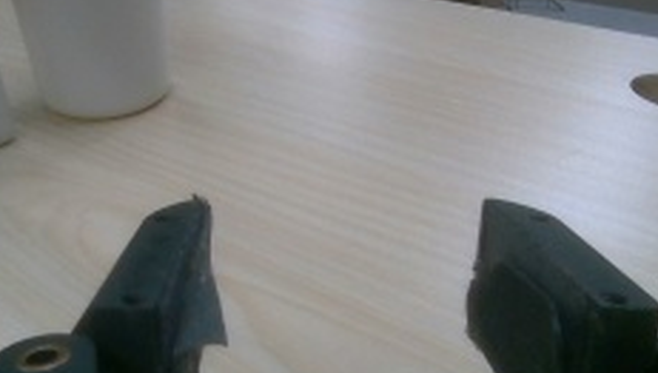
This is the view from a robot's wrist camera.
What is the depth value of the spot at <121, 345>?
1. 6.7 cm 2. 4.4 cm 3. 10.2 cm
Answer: 1
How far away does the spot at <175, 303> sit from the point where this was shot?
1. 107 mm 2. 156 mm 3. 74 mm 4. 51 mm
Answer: 3
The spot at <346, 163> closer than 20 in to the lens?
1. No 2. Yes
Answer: 2
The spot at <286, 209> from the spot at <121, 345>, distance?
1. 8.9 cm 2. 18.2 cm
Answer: 2
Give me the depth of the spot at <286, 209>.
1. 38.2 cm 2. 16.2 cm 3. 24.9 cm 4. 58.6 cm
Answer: 3
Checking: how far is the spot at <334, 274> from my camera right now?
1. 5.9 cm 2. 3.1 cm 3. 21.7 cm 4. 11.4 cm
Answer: 3
